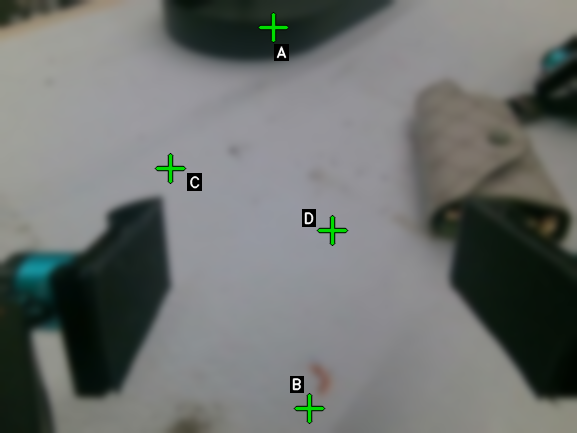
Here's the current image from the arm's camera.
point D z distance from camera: 19.4 cm
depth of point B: 13.6 cm
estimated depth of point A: 29.7 cm
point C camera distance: 21.7 cm
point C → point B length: 14.4 cm
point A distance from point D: 18.5 cm
